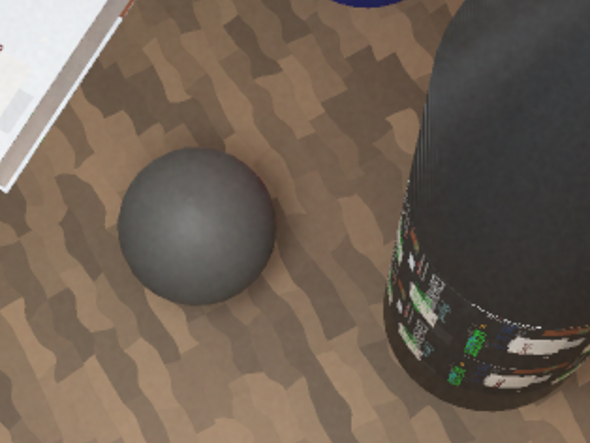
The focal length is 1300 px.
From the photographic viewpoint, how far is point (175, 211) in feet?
1.688

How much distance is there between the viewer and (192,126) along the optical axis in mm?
597

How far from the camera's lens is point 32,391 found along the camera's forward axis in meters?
0.560

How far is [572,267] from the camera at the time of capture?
0.344 meters

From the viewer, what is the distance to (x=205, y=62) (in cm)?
60.6

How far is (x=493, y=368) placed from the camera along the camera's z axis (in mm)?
473

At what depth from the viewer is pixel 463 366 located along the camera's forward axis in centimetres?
48.6
